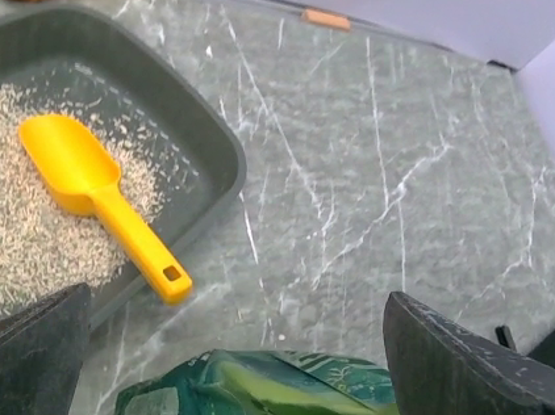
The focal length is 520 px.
Give me the range from the camera to the orange scoop at 94,189. I need it in centimetres. Just the number.
40.5
Estimate the true distance between pixel 513,70 and the orange scoop at 94,189. I need it in centimetres. Just the number.
87.1
Pixel 353,174 or pixel 57,113, which one's closer?
pixel 57,113
Tell me how far into the scene pixel 284,176 sits, measured from the camera. I need it in centimetres. Just the number.
58.6
Depth-wise, pixel 513,70 or pixel 4,128: which comes first?
pixel 4,128
How far does the camera sit from pixel 61,237, in centimetres? Just the number.
42.9
How far is pixel 284,176 located from pixel 4,128, in centimetres? Just the number.
28.8
